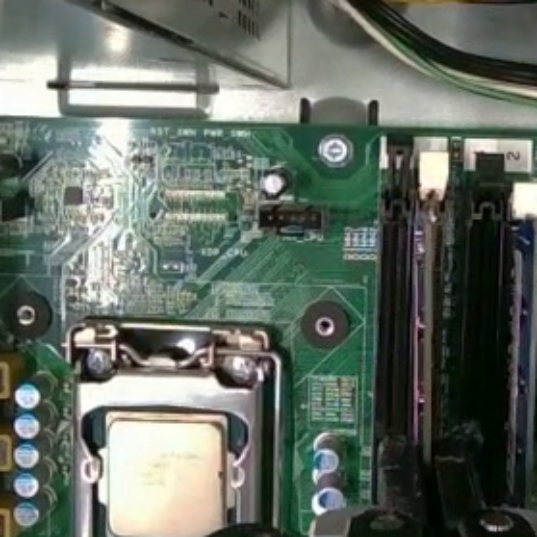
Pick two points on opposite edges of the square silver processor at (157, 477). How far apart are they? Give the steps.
Real size ~ 3.1 cm
Edges: (102, 477), (228, 477)
Size in pixels = 228 - 102 = 126 px
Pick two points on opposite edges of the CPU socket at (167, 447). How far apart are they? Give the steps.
Real size ~ 5.0 cm
Edges: (74, 452), (280, 443)
Size in pixels = sqrt((280 - 74)**2 + (452 - 443)**2) = 206 px
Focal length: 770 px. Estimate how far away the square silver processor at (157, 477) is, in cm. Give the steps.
Distance from the camera = focal length * real size / size in pixels = 770 * 3.1 / 126 = 18.9 cm
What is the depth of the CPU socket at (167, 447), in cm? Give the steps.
Distance from the camera = focal length * real size / size in pixels = 770 * 5.0 / 206 = 18.7 cm
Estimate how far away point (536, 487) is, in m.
0.178
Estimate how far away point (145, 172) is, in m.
0.189
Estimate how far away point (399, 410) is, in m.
0.175
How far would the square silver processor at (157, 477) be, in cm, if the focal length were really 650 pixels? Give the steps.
Distance from the camera = focal length * real size / size in pixels = 650 * 3.1 / 126 = 16.0 cm
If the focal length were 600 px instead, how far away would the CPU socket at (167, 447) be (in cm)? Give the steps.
Distance from the camera = focal length * real size / size in pixels = 600 * 5.0 / 206 = 14.6 cm
